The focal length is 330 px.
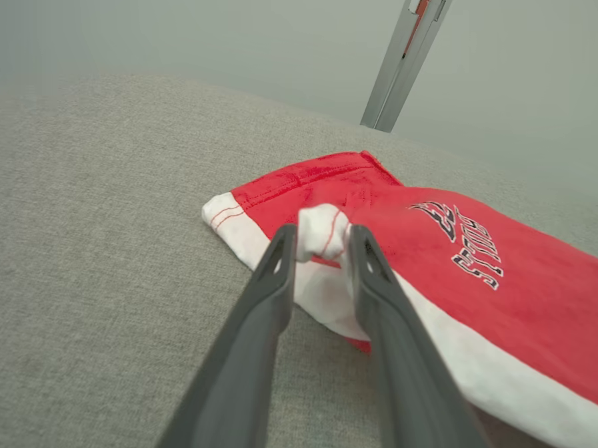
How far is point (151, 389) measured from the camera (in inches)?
5.49

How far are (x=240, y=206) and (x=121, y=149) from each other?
10.9 centimetres

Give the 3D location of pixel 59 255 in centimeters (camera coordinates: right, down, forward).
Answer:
(-12.5, 1.6, 17.2)

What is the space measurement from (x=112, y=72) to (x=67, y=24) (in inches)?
17.82

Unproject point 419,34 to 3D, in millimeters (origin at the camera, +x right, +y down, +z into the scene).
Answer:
(221, -349, 577)

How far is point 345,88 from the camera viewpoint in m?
0.658

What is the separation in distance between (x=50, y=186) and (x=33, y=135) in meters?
0.069

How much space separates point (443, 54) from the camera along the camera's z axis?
592 millimetres

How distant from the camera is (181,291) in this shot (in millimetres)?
171

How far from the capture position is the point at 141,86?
0.330 meters

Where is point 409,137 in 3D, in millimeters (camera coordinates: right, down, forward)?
(244, -192, 708)

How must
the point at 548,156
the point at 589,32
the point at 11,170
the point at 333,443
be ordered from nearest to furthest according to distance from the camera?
the point at 333,443, the point at 11,170, the point at 589,32, the point at 548,156

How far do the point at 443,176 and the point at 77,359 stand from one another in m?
0.322

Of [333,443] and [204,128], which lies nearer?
[333,443]

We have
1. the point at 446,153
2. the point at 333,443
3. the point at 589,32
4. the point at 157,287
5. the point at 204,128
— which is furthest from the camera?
the point at 589,32

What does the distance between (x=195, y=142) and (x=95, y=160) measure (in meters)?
0.073

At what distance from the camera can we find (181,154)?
254mm

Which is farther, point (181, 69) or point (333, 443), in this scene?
point (181, 69)

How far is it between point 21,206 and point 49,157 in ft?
0.165

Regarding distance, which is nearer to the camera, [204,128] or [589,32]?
[204,128]

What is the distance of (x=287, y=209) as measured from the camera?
0.736 ft

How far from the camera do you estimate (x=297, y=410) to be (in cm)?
14.5

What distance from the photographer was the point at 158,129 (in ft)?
0.899
